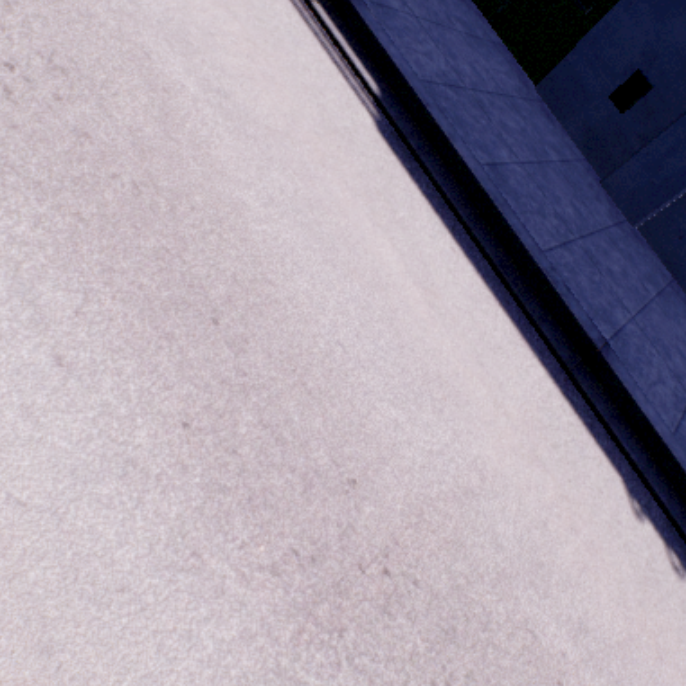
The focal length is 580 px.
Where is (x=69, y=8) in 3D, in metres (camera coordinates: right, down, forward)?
(-1.89, -2.32, 4.32)

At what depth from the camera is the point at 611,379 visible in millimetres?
5971

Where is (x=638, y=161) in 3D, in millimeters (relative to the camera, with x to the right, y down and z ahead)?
(4744, -2888, 9008)

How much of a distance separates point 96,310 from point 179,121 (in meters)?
1.88

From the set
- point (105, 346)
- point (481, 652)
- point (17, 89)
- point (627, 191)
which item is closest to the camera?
point (105, 346)

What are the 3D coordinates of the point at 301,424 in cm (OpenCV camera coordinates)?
(-24, 50, 353)

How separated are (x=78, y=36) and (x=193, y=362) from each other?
8.40ft

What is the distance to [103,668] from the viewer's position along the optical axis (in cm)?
231

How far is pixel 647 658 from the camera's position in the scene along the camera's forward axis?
4237mm

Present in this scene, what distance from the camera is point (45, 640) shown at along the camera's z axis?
7.43 ft

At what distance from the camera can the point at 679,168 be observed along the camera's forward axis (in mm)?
8666

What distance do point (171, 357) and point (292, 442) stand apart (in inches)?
32.7

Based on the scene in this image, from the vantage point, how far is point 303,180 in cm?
490

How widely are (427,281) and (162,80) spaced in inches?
103

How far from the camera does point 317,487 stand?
335 centimetres

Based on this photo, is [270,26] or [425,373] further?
[270,26]

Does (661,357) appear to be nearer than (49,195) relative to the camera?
No

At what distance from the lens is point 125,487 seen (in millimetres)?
2745

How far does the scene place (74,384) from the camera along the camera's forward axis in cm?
288

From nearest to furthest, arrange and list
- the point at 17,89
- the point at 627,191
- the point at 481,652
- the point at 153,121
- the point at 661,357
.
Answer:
the point at 481,652 < the point at 17,89 < the point at 153,121 < the point at 661,357 < the point at 627,191

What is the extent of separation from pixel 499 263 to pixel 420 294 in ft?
5.01

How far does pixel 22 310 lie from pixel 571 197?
7.37 meters

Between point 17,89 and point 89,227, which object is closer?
point 89,227
